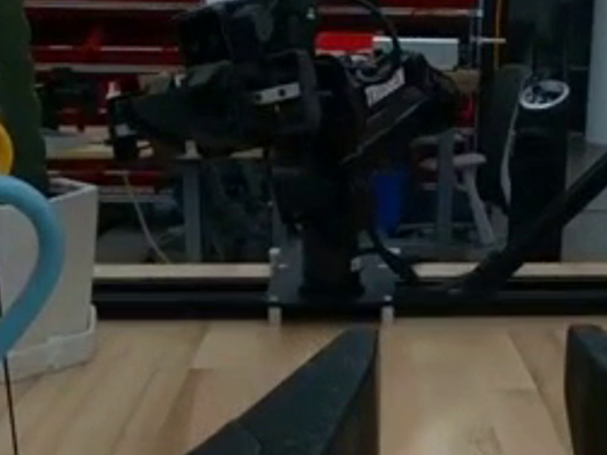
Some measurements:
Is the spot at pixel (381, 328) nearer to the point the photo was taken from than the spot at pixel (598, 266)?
Yes
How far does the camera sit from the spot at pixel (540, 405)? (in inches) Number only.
22.4
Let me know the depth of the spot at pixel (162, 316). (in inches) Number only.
30.8
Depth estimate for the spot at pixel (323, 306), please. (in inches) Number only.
29.6
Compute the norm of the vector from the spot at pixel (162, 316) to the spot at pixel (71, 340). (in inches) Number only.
5.0
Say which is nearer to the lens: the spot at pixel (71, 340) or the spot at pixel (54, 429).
spot at pixel (54, 429)
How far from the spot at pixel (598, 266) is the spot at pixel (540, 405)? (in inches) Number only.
14.4
